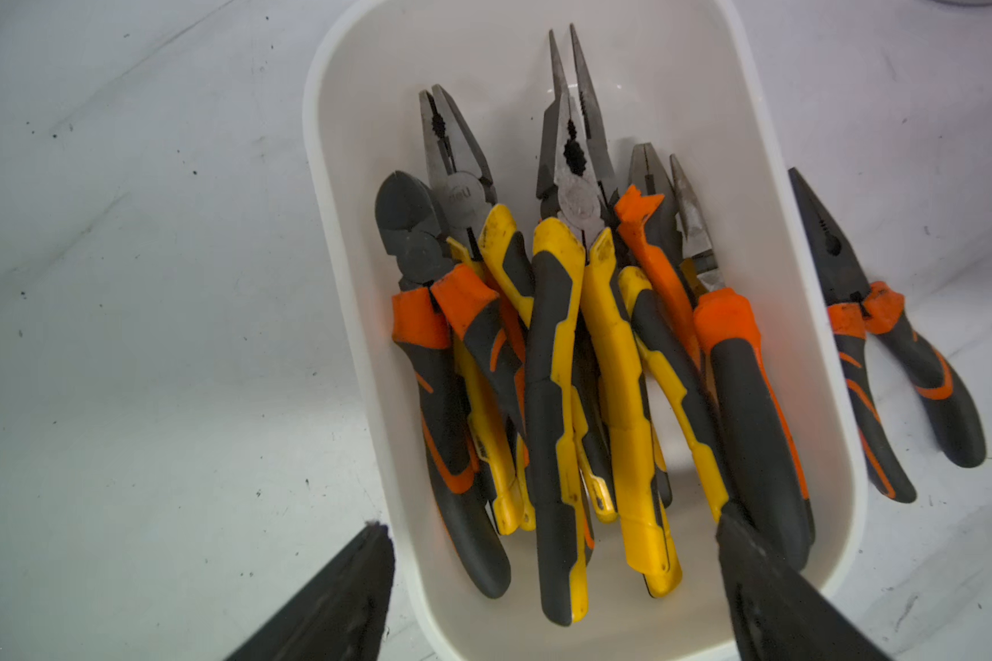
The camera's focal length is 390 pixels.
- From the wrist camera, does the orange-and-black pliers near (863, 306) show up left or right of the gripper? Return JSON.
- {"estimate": "right"}
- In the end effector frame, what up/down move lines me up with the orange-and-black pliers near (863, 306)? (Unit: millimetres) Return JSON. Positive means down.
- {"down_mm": -8}
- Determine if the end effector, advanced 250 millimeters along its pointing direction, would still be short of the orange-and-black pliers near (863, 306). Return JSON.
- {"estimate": false}
